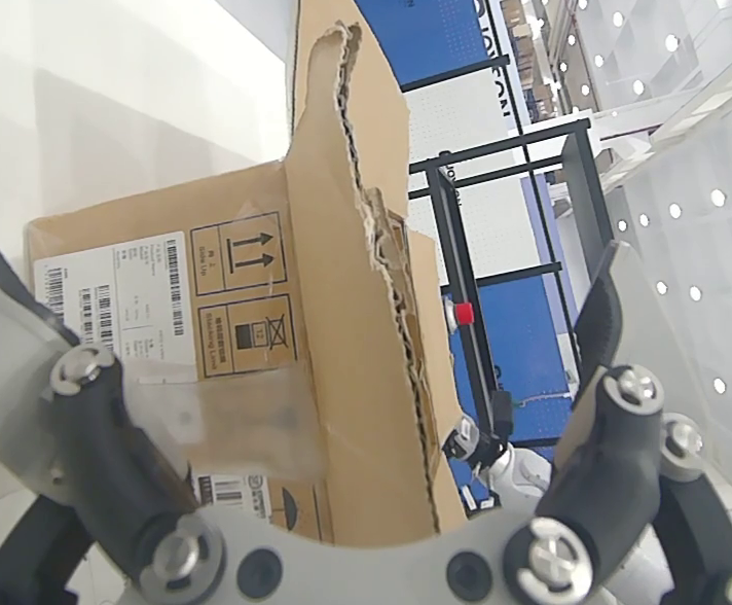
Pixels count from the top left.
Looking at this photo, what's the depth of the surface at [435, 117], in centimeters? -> 331
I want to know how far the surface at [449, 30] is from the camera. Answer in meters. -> 3.20
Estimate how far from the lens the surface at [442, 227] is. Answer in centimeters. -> 116
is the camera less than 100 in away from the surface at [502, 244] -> No
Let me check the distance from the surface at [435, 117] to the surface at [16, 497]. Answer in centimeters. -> 342
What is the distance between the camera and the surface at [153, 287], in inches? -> 9
